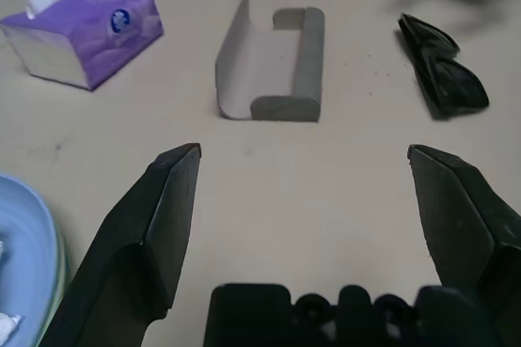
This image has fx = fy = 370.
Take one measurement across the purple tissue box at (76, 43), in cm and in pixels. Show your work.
True size ≈ 14.1 cm
Edges: (24, 62), (158, 15)
Apparent size = √((158 − 24)² + (62 − 15)²) = 142 px
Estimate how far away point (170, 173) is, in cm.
9.9
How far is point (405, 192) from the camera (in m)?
0.24
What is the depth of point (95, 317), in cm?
6.5
